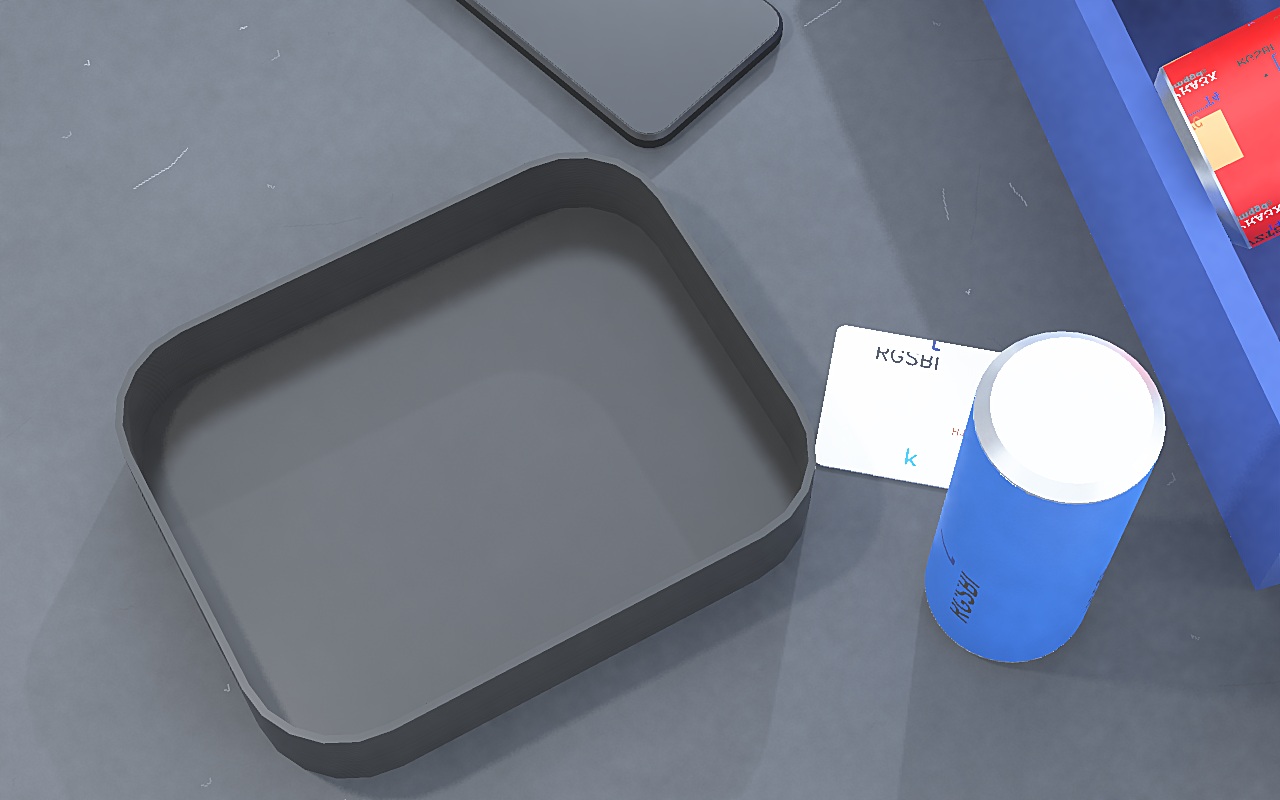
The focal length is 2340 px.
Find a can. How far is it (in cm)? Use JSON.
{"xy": [1041, 493], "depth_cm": 63.8}
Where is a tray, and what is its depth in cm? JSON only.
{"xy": [465, 460], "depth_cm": 78.4}
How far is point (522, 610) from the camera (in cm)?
76.0
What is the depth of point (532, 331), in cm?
80.5
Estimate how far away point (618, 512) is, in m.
0.775
